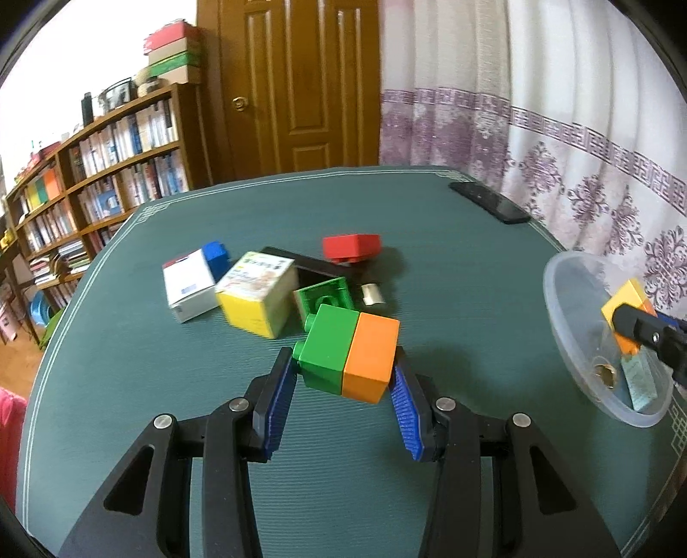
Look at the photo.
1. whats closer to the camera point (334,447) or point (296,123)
point (334,447)
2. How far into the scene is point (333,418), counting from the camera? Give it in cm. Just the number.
15
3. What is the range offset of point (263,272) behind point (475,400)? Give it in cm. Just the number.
4
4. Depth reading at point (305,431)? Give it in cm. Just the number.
15
